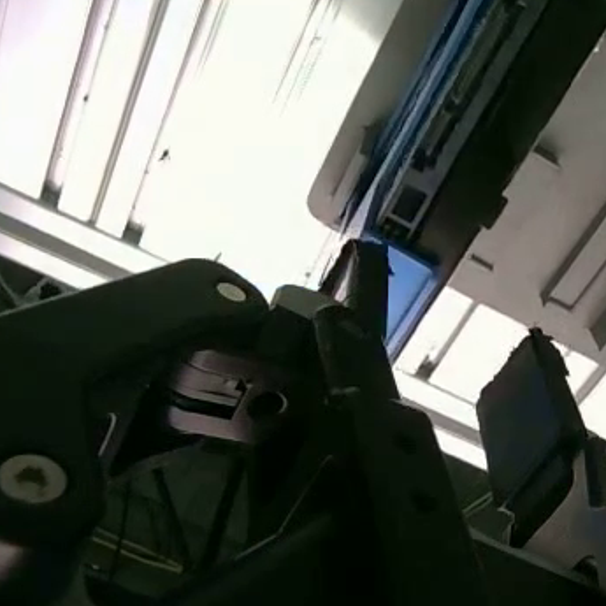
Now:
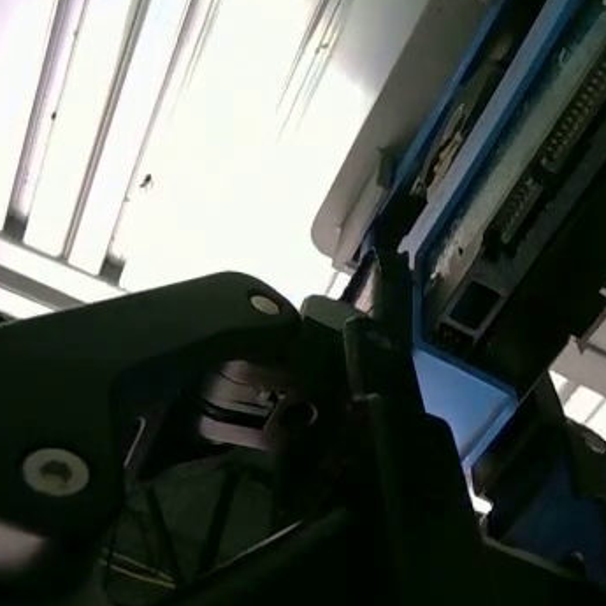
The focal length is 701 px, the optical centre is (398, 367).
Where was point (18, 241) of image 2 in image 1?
[53, 208]
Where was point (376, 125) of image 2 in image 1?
[361, 107]
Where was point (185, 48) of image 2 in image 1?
[199, 38]
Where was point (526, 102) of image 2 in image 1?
[454, 62]
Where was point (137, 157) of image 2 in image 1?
[157, 134]
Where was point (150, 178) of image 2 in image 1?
[167, 153]
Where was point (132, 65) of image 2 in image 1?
[154, 54]
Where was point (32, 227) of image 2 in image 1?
[65, 196]
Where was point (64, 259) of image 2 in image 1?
[92, 223]
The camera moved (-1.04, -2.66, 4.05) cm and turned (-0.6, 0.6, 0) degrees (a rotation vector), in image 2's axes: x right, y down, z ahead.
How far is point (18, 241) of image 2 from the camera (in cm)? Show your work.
Same point in image 1: (53, 208)
Lens distortion: small
Without the rotation = (53, 208) rotated by (0.6, -0.6, 0) degrees = (43, 199)
Parallax in y = 199 - 241 = -42 px
Pixels from centre = 199 - 367 = -168 px
Depth = (focal length · move down - pixels from centre · move ahead) / parallax = (701 · (-2.66) - (-168) · 4.05) / (-42) = (-1864.66 - (-680.4)) / (-42) = -1184.26 / (-42) = 28.2 cm
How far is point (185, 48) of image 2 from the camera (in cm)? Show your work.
Same point in image 1: (199, 38)
Lens distortion: small
Without the rotation = (199, 38) rotated by (0.6, -0.6, 0) degrees = (190, 28)
Parallax in y = 28 - 48 = -20 px
Pixels from centre = 28 - 367 = -339 px
Depth = (focal length · move down - pixels from centre · move ahead) / parallax = (701 · (-2.66) - (-339) · 4.05) / (-20) = (-1864.66 - (-1372.95)) / (-20) = -491.71 / (-20) = 24.6 cm
